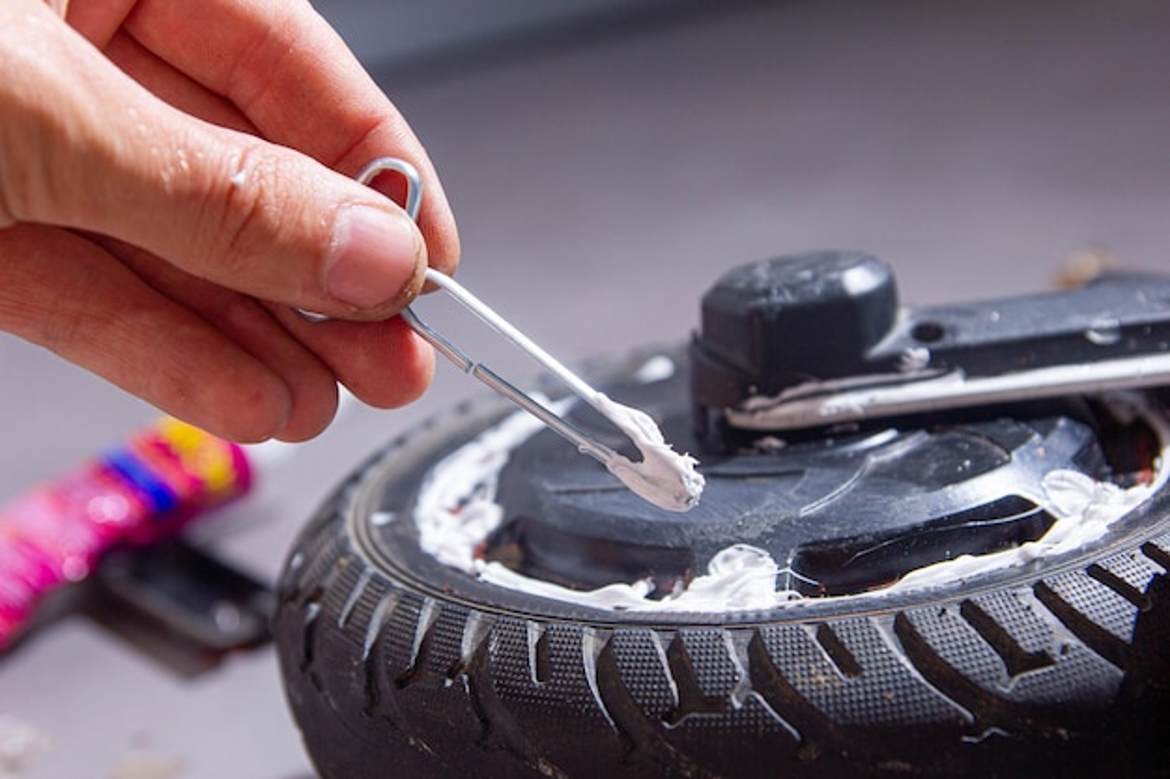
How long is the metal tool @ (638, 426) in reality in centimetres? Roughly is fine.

Roughly 7 centimetres.

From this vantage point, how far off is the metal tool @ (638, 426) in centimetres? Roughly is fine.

30 centimetres.

